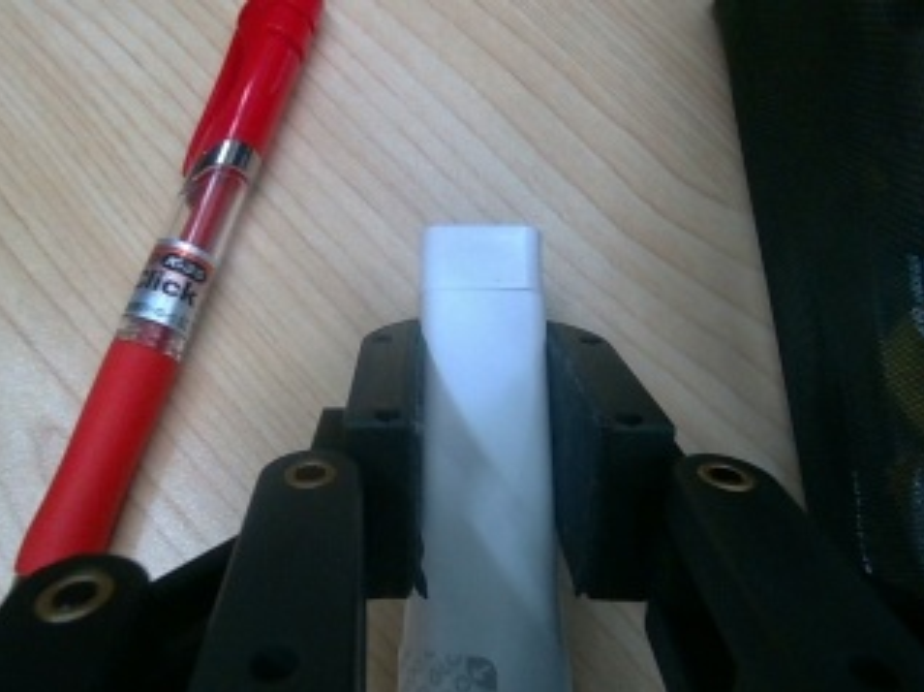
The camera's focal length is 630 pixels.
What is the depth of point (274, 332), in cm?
11.8
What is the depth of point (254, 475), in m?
0.109
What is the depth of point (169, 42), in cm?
13.9
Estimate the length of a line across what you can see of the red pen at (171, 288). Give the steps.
Real size ≈ 1.1 cm
Edge pixels: (141, 276), (201, 300)
Size in pixels = √((201 − 141)² + (300 − 276)²) = 65 px
